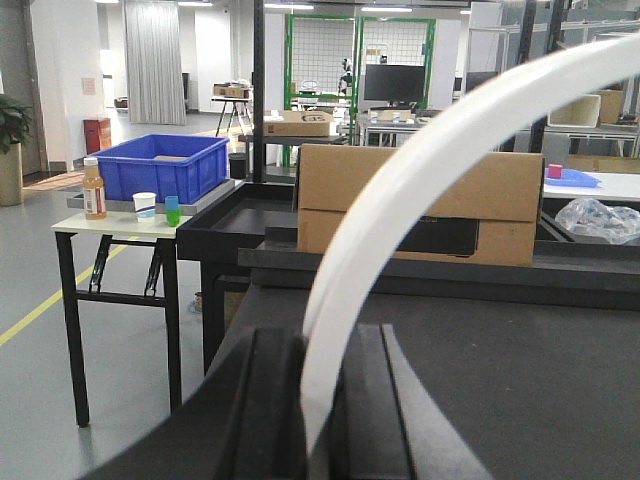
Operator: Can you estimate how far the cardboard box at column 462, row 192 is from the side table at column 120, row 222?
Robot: 103.1 cm
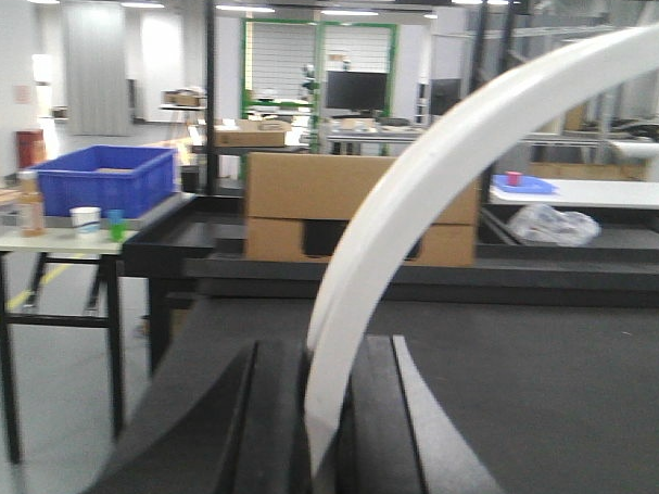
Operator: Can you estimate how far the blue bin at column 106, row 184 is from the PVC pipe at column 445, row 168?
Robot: 164.4 cm
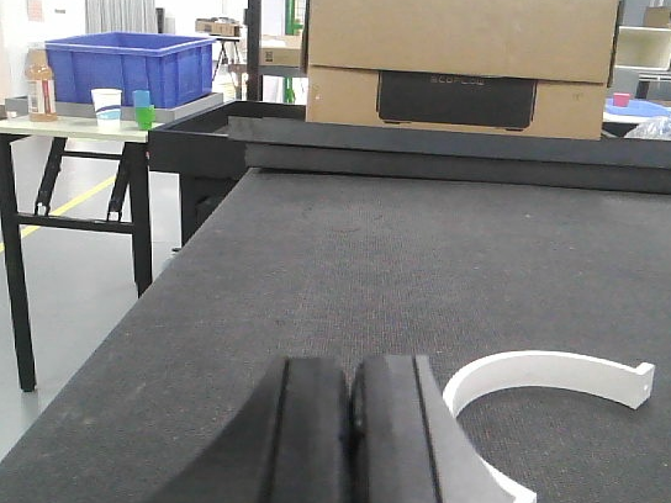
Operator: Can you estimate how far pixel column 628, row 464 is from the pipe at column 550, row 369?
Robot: 8.2 cm
